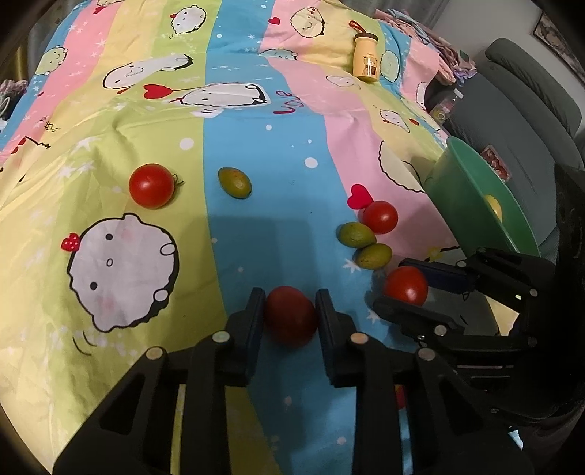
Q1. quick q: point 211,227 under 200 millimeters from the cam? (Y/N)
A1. Y

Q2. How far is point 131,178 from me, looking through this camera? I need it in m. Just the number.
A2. 0.12

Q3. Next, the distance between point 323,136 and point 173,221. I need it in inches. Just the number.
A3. 6

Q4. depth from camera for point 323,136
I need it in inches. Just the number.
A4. 8

